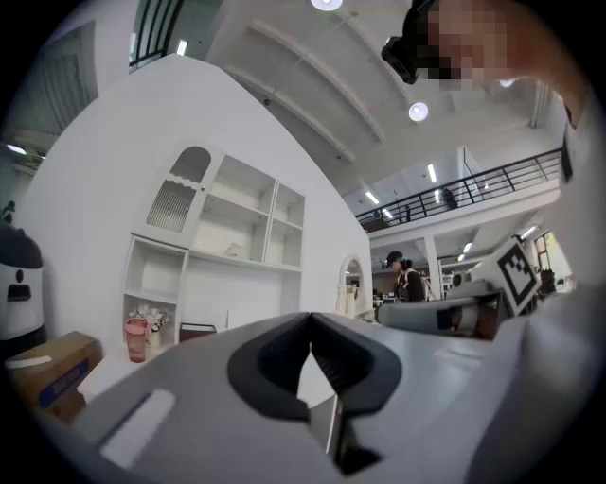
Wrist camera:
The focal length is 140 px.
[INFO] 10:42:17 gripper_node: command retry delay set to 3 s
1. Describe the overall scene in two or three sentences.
A gripper with black fingers is in the foreground of a large, bright indoor space with white walls and a railed upper level. A white shelving unit stands behind it, with a pink cup and some flowers nearby. A person in dark clothing is in the background, and a black-and-white square marker is on the right.
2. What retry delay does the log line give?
The log gives a retry delay of 3 s.
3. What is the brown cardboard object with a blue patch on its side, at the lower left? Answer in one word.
Box
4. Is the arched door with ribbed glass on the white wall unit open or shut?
It is shut.
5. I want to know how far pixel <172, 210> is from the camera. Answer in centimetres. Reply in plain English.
It's about 52.8cm away.
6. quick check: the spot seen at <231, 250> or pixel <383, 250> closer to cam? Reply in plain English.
I'd say the spot seen at <231, 250>.
